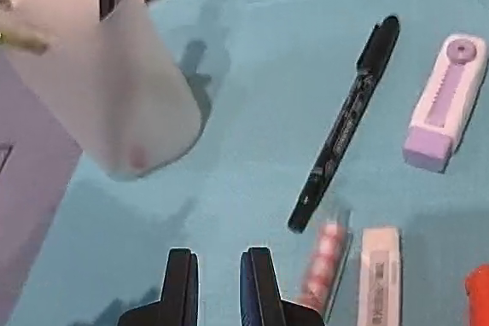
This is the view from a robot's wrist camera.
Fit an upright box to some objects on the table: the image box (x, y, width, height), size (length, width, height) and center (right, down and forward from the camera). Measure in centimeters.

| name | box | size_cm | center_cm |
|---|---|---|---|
| purple white eraser | [403, 34, 85, 138] | [7.6, 2.4, 1.6] | [9.8, -2.8, 23.7] |

